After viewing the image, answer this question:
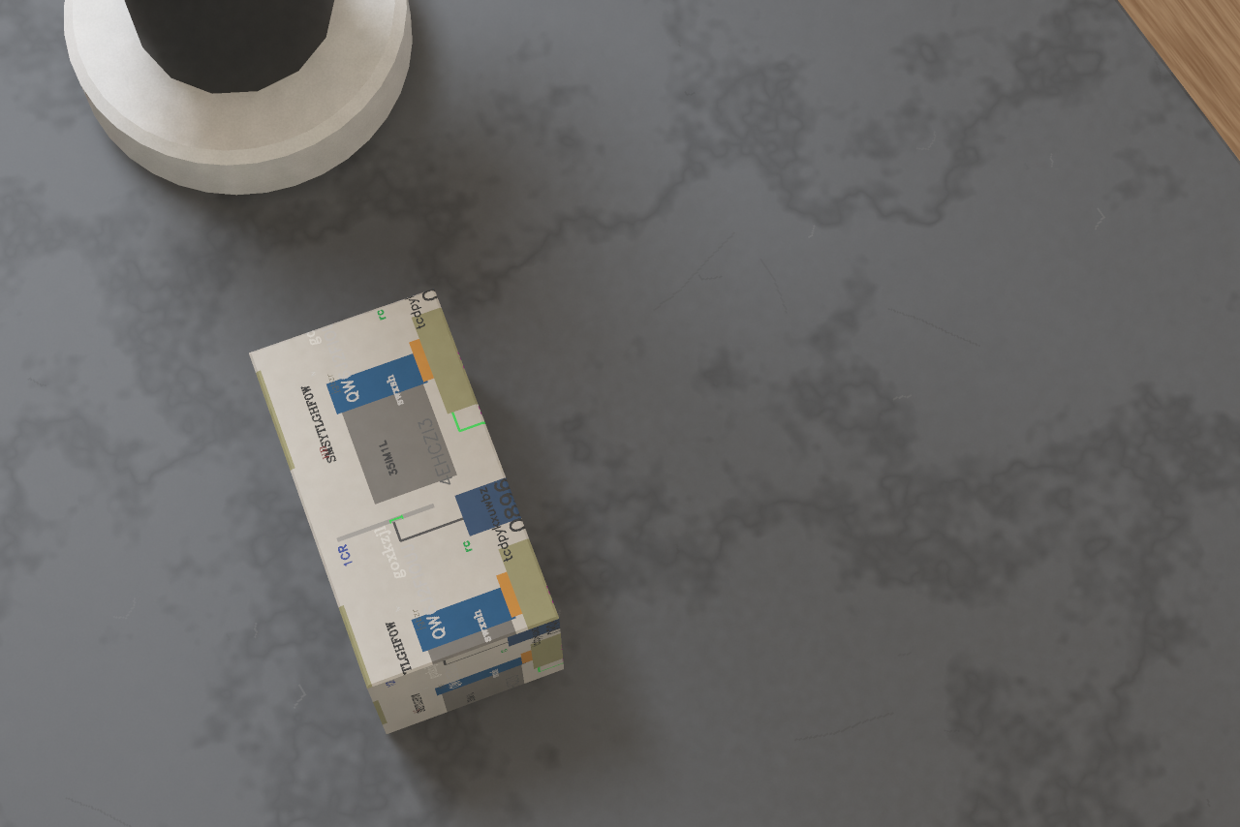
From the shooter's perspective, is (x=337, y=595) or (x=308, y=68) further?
(x=308, y=68)

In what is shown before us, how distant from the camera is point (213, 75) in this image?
0.943m

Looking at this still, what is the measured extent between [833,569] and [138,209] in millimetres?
290

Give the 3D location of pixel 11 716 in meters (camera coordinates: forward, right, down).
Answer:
(0.920, -0.212, 0.106)

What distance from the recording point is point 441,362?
0.882 meters

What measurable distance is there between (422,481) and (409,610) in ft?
0.144

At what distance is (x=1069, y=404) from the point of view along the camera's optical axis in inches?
37.64

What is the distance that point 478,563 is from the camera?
2.821 ft

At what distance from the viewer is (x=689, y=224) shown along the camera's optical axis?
3.210 ft

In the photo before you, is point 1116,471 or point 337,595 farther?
point 1116,471

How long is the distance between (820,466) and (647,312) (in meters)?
0.086

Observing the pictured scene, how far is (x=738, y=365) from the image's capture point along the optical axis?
0.961m

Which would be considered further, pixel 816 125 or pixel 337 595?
pixel 816 125

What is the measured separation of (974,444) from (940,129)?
0.124 meters

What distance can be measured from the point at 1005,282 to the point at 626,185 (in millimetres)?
145

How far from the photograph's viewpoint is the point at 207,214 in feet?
3.214

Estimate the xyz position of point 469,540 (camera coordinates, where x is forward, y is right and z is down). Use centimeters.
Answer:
(86.2, -4.9, 4.2)

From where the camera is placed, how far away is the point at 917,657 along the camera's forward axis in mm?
926

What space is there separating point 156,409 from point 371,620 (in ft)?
0.495

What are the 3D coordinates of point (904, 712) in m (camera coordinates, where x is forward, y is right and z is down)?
(0.920, 0.099, 0.104)

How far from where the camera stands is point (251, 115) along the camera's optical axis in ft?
3.130
